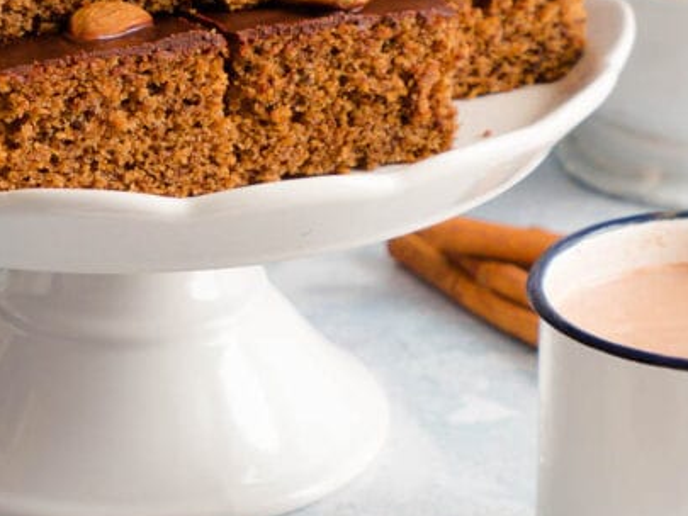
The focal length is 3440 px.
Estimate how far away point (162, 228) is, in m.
0.751
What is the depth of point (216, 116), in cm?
79.2
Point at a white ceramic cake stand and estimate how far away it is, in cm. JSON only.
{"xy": [138, 314], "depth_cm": 83.8}
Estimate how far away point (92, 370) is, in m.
0.837
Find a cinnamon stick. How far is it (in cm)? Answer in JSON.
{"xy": [462, 287], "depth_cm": 94.0}
